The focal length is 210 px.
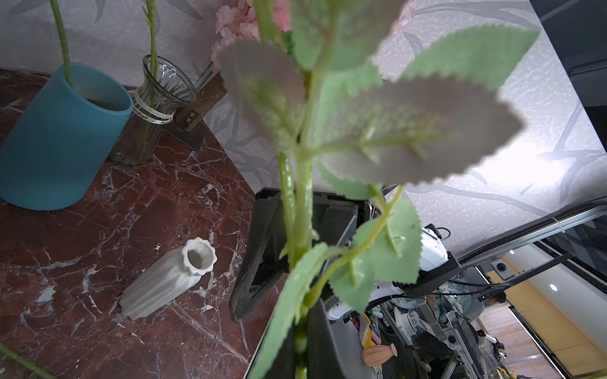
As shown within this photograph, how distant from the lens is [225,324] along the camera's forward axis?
1.538ft

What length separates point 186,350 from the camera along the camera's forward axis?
0.386 m

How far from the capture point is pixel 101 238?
0.369 m

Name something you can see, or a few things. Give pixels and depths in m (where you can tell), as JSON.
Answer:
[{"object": "ribbed glass vase", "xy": [154, 108]}, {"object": "smooth matte teal vase", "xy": [62, 140], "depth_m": 0.259}]

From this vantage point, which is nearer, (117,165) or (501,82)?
(501,82)

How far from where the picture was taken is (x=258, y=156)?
0.862 metres

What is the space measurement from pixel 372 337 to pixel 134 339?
92.6cm

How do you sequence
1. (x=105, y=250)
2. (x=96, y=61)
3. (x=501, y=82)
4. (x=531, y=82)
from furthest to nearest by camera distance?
(x=531, y=82), (x=96, y=61), (x=105, y=250), (x=501, y=82)

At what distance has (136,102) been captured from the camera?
0.389 metres

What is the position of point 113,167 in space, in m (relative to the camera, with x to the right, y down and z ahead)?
(-0.396, -0.040, 0.444)

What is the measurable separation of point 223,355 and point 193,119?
586 millimetres

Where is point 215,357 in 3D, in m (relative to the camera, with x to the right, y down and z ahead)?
(-0.171, 0.314, 0.420)

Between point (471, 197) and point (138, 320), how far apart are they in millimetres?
912

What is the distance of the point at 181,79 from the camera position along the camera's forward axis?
43.3 centimetres

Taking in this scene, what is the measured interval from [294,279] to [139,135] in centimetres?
49.1

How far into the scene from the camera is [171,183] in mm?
541

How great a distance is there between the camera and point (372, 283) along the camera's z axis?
0.085 metres

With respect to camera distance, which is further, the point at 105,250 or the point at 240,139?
the point at 240,139
